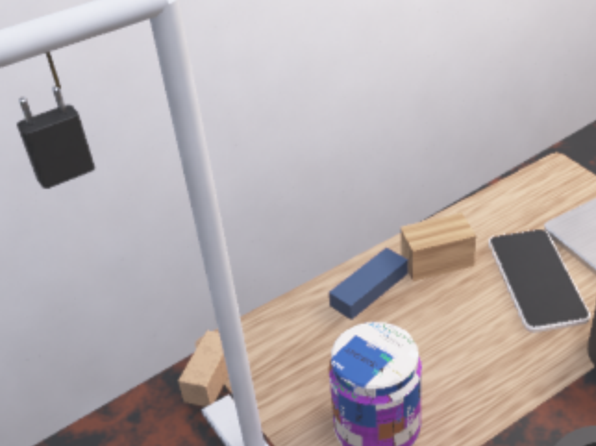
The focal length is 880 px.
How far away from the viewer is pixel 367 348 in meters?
0.771

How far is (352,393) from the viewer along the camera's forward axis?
0.755 meters

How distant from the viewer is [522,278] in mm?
960

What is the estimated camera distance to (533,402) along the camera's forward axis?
0.841 meters

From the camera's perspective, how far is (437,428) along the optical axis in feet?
2.721

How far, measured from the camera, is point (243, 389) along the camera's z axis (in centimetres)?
73.6

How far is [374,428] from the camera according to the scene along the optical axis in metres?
0.771

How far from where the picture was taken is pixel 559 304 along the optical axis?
925 mm
